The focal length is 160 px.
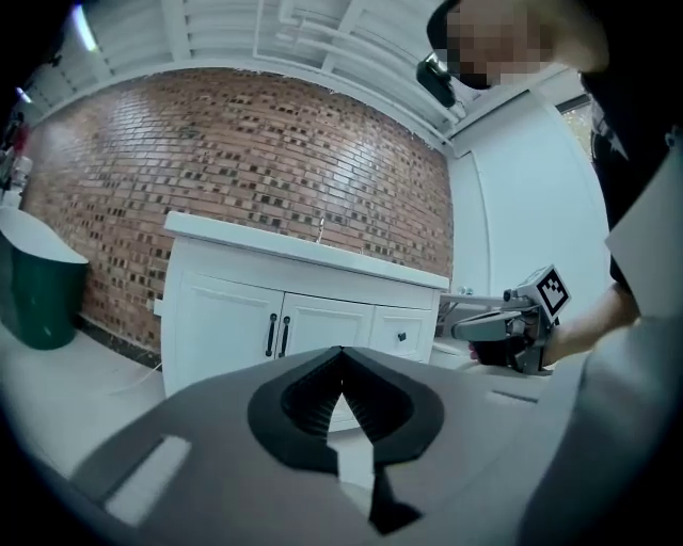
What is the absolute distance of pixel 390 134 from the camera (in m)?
1.26

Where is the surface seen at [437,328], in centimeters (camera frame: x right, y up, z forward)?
(83.0, -51.4, 124.1)

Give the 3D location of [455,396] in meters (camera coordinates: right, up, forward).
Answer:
(0.042, -0.047, 0.043)

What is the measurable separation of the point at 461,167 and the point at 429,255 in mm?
1215

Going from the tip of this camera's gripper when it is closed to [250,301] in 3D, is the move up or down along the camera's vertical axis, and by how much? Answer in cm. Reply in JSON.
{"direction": "down", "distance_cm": 3.1}

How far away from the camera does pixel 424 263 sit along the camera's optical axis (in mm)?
1294

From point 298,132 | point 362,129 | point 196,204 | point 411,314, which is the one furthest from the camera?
point 362,129

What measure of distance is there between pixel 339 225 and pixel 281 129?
827 millimetres

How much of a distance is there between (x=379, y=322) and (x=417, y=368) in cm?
49.2

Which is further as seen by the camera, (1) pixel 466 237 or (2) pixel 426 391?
(1) pixel 466 237

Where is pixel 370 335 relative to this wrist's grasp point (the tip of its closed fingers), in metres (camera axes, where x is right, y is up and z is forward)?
(0.090, -0.169, 0.410)

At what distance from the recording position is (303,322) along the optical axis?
0.45m

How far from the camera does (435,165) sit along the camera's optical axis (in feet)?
4.89

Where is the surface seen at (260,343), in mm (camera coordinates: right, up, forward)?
(-227, -207, 400)

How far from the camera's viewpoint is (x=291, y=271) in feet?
1.46

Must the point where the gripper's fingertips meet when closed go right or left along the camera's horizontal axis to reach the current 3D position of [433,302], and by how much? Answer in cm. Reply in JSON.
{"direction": "right", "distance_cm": 39.1}

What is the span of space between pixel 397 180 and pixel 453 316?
1.29 meters

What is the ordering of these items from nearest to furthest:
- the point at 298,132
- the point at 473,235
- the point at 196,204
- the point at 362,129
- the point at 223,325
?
the point at 223,325 → the point at 196,204 → the point at 298,132 → the point at 362,129 → the point at 473,235

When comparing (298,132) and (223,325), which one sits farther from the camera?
(298,132)

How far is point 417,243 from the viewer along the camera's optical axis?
1.27 metres

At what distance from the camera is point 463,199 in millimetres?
1406

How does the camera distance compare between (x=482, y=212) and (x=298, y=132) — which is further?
(x=482, y=212)

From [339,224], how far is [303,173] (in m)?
0.41

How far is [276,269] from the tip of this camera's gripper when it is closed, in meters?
0.38

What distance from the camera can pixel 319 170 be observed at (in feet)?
3.20

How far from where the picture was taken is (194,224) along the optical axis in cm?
31.2

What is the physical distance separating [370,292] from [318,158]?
3.266ft
